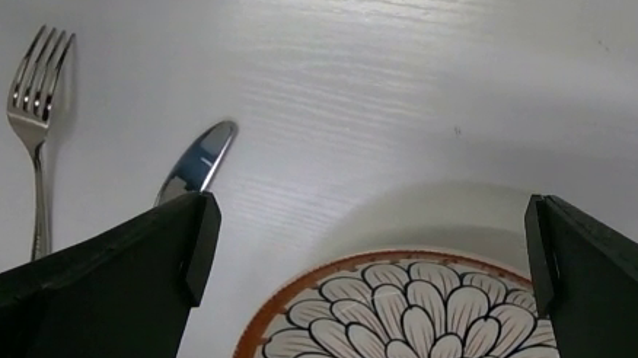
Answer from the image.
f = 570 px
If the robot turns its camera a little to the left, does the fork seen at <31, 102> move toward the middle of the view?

yes

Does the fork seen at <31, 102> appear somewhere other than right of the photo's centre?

yes

